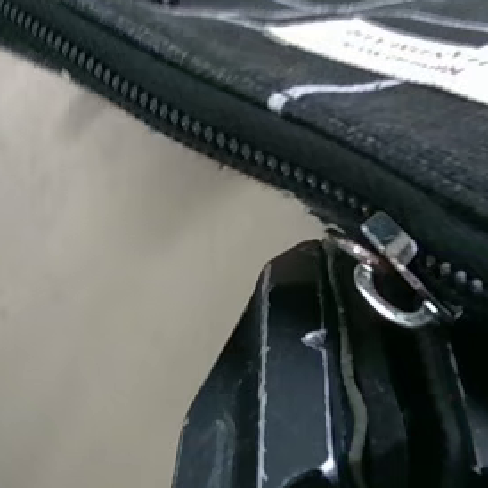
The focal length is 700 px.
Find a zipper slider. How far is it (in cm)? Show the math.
Position in the image: (390, 250)
Opposite edges: (361, 227), (426, 325)
Span in pixels = √((426 - 361)² + (325 - 227)²) = 118 px
True span ≈ 1.1 cm
Distance from the camera = focal length · true span / span in pixels = 700 · 1.1 / 118 = 6.5 cm
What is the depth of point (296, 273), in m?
0.076
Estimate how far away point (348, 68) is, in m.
0.090
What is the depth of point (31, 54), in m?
0.095
